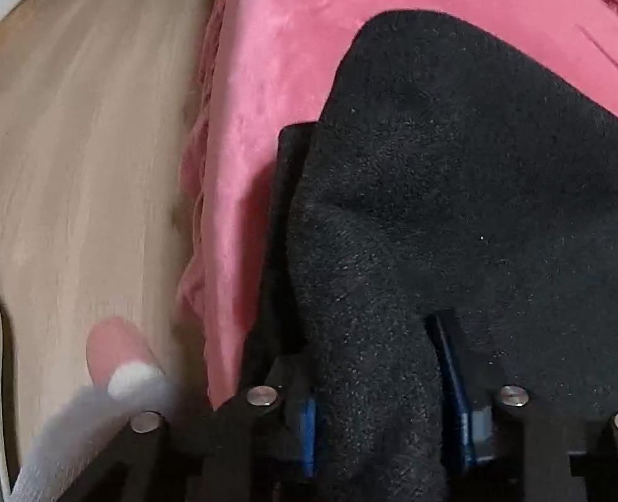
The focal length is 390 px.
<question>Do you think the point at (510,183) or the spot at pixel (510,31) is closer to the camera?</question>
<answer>the point at (510,183)</answer>
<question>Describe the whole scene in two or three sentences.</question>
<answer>A gripper with dark jaws is holding a fold of black fabric that lies over a bright pink, soft-looking cloth. To the left is a light brown wood-grain surface. A fuzzy grey and white item with a pink tip shows in the lower left.</answer>
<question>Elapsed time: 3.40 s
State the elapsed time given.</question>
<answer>3.40 s</answer>
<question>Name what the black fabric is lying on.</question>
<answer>A pink, plush-looking cloth.</answer>
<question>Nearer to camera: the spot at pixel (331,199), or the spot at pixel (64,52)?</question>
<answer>the spot at pixel (331,199)</answer>
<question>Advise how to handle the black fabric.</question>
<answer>Pinch a fold and lift gently.</answer>
